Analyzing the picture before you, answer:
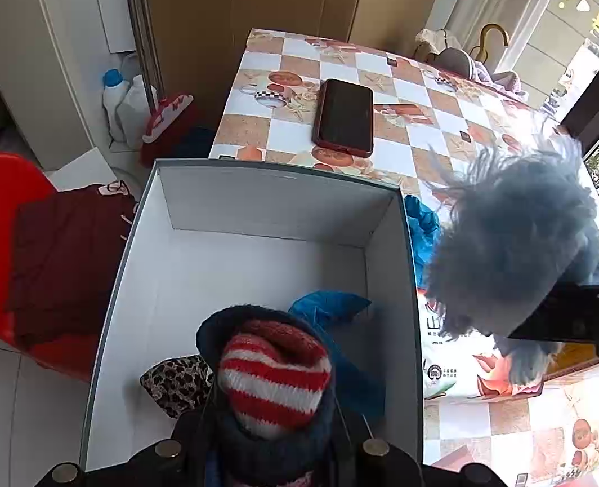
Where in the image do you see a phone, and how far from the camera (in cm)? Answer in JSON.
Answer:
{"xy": [344, 115], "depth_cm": 46.9}

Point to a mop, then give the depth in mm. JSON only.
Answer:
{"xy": [143, 52], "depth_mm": 732}

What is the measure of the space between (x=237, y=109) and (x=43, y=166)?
1.031m

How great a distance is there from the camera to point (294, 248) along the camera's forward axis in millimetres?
349

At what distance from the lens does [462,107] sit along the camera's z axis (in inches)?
22.59

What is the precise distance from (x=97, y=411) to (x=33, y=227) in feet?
1.831

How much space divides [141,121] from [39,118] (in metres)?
0.352

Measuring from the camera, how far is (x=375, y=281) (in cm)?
31.6

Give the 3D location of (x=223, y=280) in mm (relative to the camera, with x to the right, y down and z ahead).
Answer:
(-72, 34, 320)

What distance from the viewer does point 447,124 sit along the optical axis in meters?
0.530

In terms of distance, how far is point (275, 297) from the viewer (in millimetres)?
319

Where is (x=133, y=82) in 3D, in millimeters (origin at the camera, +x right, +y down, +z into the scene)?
(-539, -571, 991)

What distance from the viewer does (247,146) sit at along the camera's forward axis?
41.9cm

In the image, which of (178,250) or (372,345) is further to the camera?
(178,250)

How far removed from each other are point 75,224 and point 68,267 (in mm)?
91

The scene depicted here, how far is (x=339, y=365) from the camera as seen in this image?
0.857 feet

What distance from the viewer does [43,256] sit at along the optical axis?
0.537 meters

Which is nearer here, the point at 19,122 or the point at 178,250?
the point at 178,250

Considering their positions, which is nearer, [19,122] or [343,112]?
[343,112]
